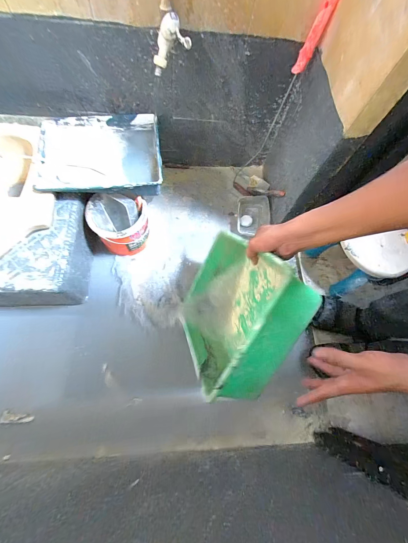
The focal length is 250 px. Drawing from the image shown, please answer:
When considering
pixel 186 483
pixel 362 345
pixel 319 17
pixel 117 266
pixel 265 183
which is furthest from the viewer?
pixel 265 183

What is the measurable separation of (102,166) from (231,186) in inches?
21.87

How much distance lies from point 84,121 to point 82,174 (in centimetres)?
19.7

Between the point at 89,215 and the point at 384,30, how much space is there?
32.60 inches

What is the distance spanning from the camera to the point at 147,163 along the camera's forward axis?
2.580 ft

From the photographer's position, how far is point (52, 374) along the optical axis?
946 mm

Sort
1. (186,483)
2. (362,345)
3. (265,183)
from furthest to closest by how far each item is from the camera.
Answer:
(265,183) > (362,345) > (186,483)

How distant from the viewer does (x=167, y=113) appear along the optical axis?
82.9 centimetres

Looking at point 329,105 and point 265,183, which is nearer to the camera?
point 329,105

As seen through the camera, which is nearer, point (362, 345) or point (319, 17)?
point (319, 17)

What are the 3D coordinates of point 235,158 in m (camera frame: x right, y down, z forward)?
(0.135, -0.497, 1.049)

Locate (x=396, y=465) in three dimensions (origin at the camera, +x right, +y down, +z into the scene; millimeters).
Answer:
(400, 400, 542)

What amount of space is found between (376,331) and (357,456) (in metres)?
0.342

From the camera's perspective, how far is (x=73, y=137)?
30.37 inches

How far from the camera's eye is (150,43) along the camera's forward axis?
63.7cm

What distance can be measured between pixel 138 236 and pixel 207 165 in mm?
512

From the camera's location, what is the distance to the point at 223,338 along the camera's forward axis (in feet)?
2.386

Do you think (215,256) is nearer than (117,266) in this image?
Yes

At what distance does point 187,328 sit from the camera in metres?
0.699

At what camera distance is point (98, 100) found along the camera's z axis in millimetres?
789

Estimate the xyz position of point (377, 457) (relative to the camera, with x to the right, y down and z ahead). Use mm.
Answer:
(385, 412, 577)

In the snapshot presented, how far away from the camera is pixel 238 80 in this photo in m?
0.756

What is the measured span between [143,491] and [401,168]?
0.733 m
